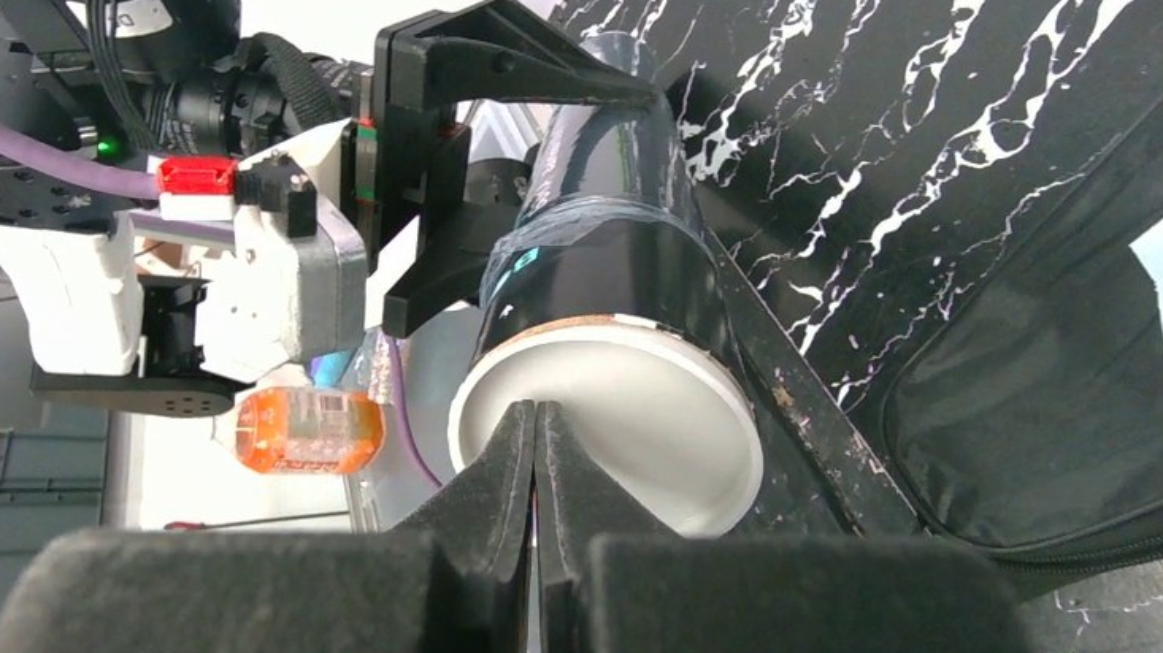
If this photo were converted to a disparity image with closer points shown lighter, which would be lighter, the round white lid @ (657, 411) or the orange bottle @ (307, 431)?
the round white lid

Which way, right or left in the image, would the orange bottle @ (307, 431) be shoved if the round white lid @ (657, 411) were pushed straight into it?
left

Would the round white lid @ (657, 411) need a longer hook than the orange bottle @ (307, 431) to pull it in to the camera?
no

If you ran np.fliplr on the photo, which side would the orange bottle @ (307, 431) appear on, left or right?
right

